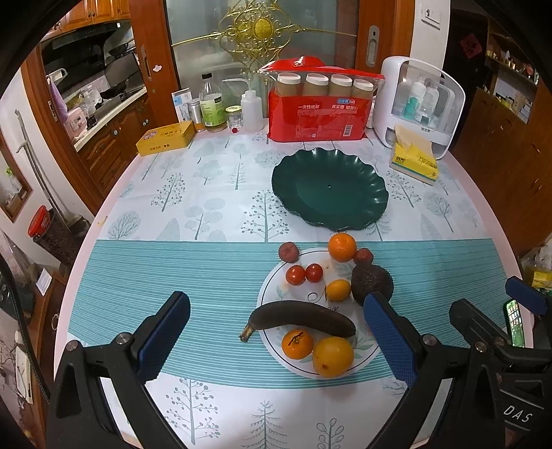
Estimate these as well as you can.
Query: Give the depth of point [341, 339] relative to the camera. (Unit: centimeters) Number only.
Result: 22.3
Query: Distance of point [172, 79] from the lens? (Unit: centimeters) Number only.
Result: 51.1
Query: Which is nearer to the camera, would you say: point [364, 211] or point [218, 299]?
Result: point [218, 299]
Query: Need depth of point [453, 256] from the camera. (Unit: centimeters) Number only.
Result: 31.7
